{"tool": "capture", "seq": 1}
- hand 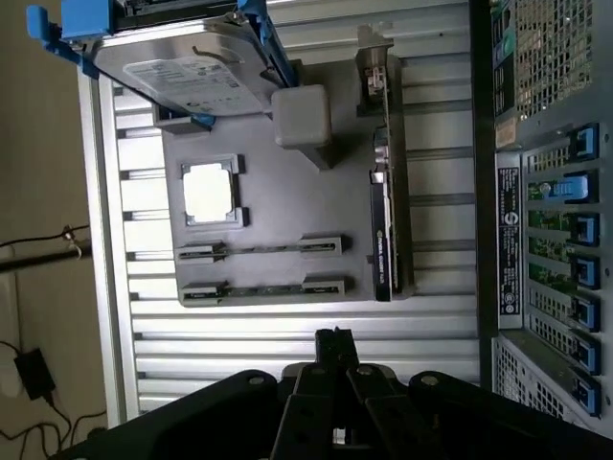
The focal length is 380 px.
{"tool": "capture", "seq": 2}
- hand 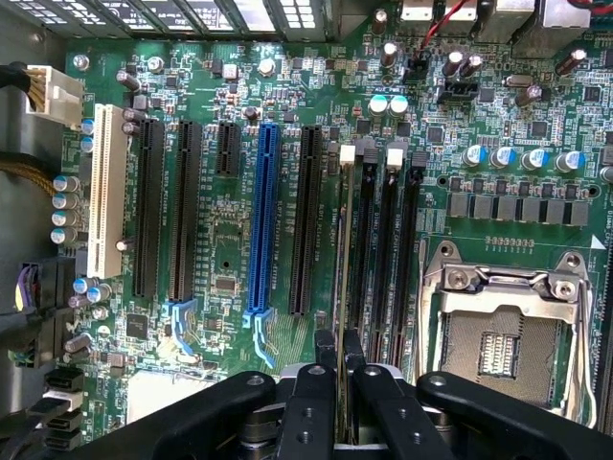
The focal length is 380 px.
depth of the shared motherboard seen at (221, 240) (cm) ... 19.2
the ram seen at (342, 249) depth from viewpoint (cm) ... 18.4
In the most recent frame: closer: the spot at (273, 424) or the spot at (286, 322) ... spot at (273, 424)
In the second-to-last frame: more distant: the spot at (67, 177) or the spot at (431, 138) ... spot at (67, 177)
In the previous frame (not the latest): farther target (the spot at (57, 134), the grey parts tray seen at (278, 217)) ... spot at (57, 134)
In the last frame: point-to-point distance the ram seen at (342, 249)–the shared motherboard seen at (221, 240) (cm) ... 6.1
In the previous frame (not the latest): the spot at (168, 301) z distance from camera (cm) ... 36.6
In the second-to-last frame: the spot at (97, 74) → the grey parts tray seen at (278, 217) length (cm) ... 17.0
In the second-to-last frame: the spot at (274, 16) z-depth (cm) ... 33.3
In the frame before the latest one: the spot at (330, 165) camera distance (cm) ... 31.5
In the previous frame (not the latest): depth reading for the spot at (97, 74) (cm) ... 22.5
